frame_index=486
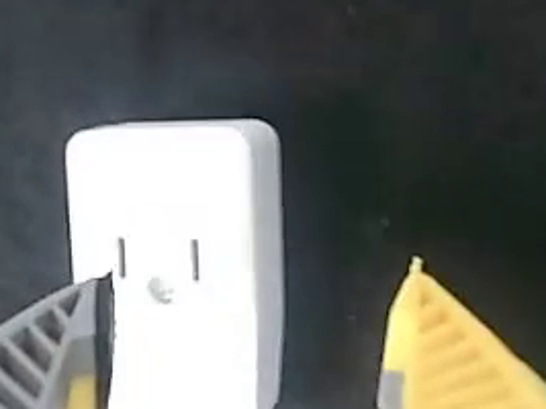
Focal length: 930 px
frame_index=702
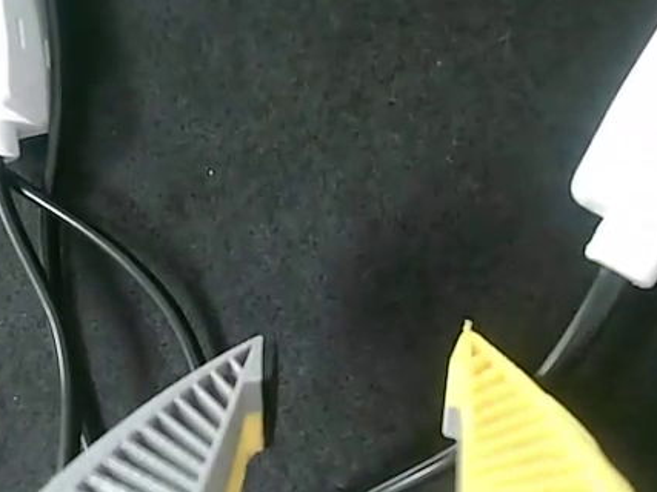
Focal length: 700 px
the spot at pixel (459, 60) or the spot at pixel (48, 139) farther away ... the spot at pixel (48, 139)
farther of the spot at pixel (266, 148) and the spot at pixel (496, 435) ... the spot at pixel (266, 148)
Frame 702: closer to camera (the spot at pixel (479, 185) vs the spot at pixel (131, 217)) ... the spot at pixel (479, 185)
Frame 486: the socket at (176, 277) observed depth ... 14.0 centimetres
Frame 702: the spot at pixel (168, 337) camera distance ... 15.4 centimetres
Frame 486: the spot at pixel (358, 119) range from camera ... 15.6 centimetres
